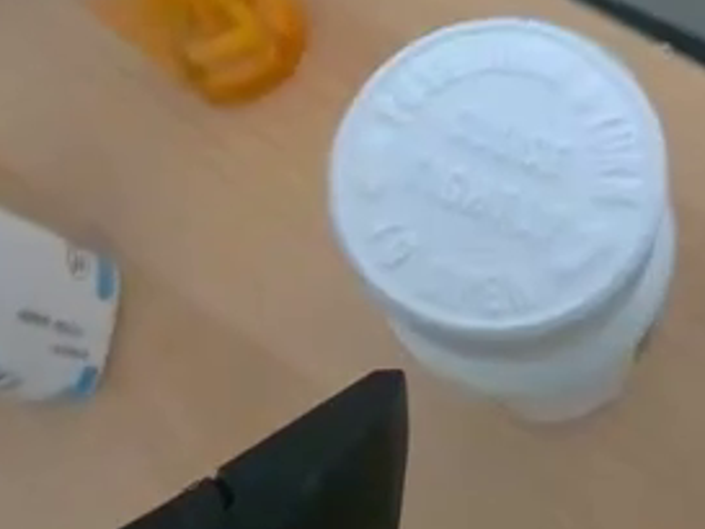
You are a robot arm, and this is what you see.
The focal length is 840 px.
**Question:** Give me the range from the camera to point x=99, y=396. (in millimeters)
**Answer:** 219 mm

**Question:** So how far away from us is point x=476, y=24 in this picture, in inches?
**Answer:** 4.4 in

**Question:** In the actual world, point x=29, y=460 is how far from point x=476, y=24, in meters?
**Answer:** 0.163 m

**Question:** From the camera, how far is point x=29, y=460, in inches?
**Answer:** 8.6 in

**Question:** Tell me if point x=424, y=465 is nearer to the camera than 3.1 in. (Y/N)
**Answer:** N

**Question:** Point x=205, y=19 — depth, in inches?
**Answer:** 7.7 in

